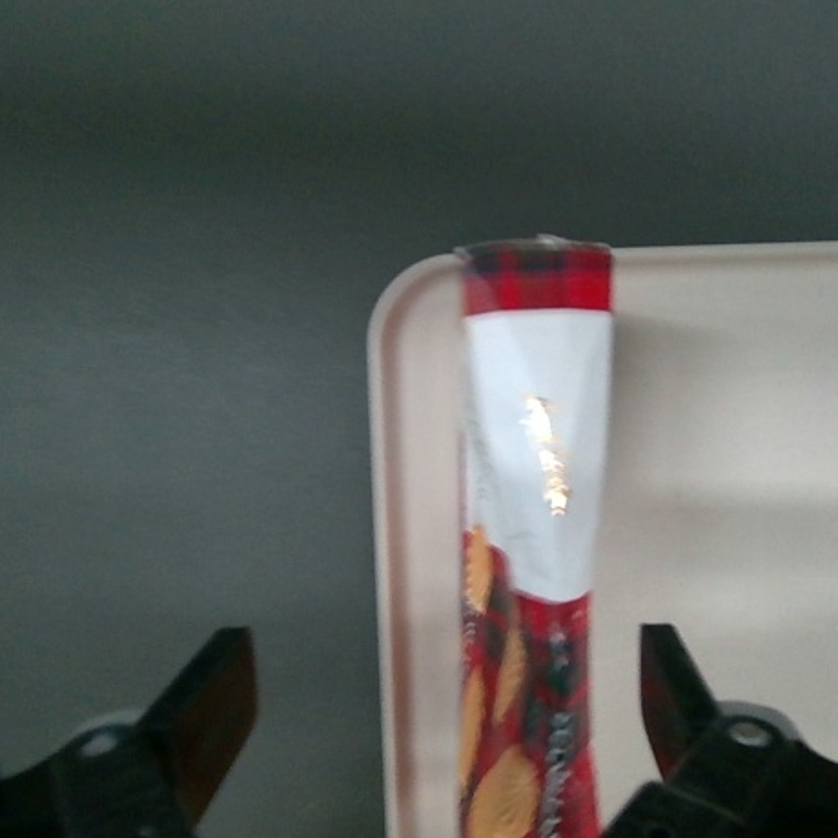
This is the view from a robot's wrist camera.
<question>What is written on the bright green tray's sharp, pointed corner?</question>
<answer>The tray is cream with a rounded corner, and nothing is written there.</answer>
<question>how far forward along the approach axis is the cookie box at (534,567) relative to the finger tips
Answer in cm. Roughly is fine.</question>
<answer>2 cm</answer>
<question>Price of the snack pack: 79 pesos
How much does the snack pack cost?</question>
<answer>79 pesos</answer>
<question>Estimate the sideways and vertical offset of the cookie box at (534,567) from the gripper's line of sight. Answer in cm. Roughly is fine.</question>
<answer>Right by 2 cm and up by 1 cm</answer>
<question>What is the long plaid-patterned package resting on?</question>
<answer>A tray</answer>
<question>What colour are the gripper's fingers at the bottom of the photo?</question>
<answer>The gripper's fingers are black.</answer>
